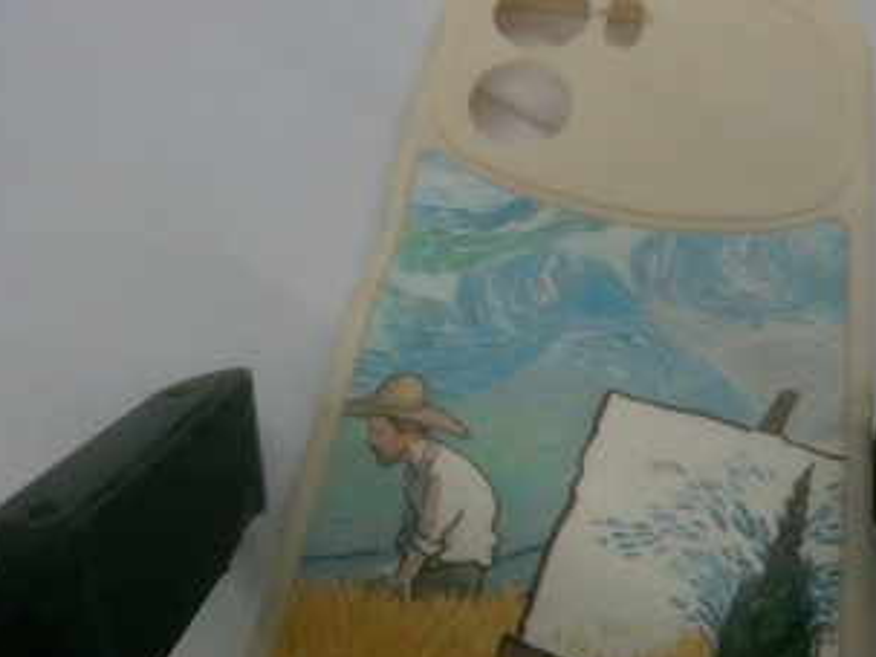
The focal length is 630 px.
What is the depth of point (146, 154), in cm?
12.4
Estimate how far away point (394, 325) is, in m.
0.108
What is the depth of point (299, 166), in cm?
12.3
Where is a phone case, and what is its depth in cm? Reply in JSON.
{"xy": [576, 528], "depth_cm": 9.4}
